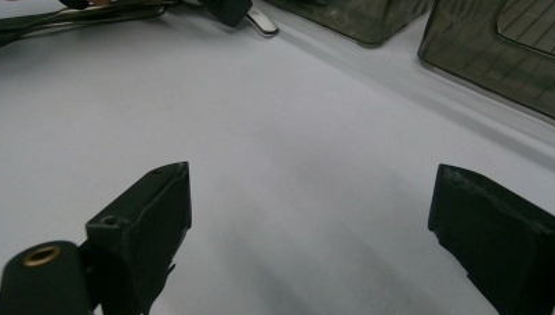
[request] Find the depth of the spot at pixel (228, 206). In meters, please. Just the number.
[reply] 0.142
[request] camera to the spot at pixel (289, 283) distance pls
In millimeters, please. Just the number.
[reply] 118
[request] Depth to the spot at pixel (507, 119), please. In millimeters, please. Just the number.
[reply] 158
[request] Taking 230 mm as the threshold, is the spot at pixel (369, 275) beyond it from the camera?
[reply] no
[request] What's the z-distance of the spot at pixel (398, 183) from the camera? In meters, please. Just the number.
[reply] 0.141
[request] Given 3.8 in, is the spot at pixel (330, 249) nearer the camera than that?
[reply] no
